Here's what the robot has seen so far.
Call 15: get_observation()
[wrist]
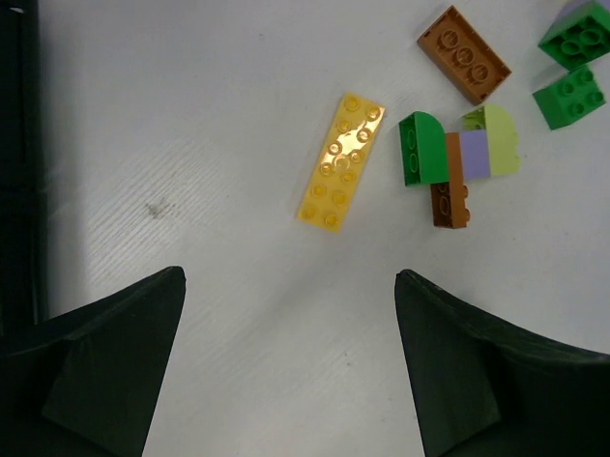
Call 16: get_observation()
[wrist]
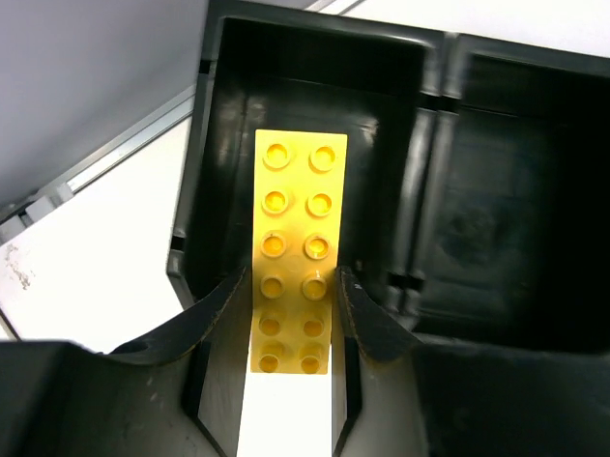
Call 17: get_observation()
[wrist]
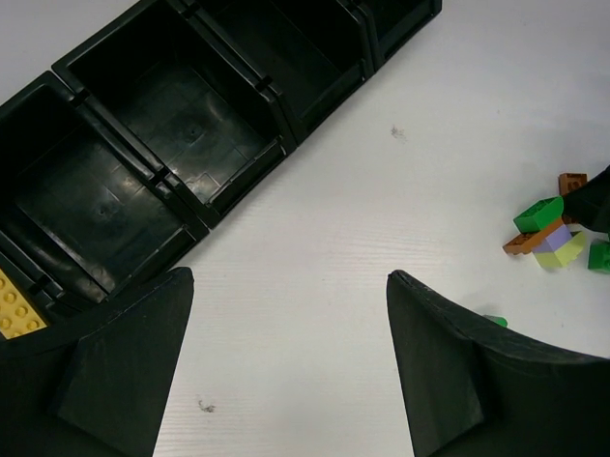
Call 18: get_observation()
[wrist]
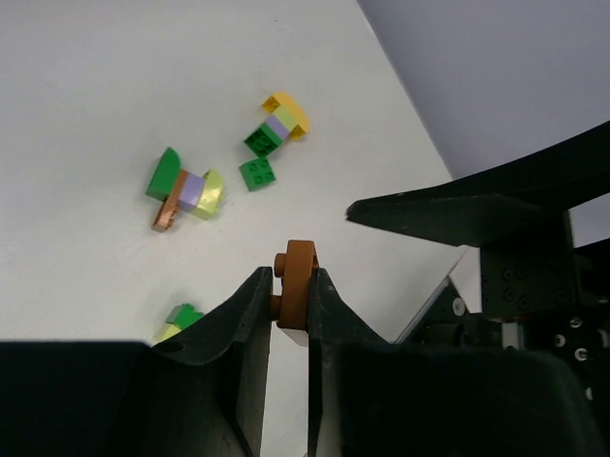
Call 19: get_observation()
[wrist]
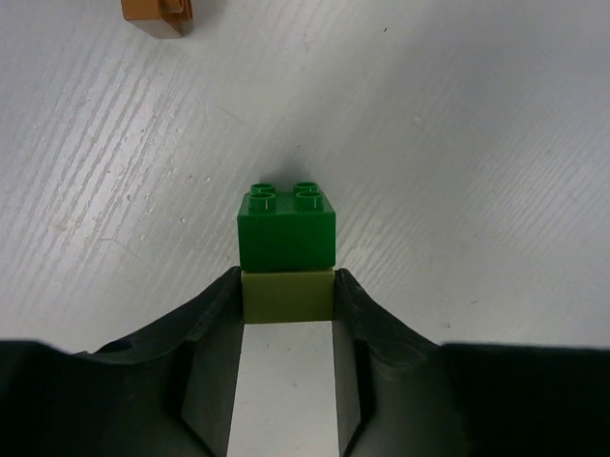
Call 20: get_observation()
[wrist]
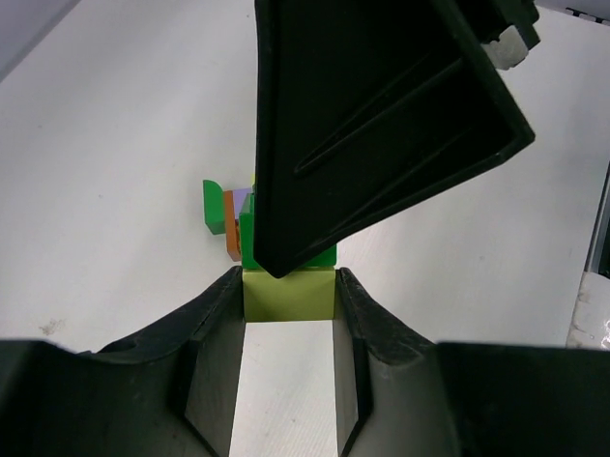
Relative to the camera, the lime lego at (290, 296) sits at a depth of 13 centimeters.
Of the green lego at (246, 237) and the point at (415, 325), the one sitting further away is the point at (415, 325).
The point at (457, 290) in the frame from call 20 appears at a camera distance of 36 centimeters.
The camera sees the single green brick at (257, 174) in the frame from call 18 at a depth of 44 centimeters.
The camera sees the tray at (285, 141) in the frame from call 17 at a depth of 37 centimeters.
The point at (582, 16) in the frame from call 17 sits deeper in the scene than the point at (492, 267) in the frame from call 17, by 7 centimeters.
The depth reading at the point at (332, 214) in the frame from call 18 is 51 centimeters.
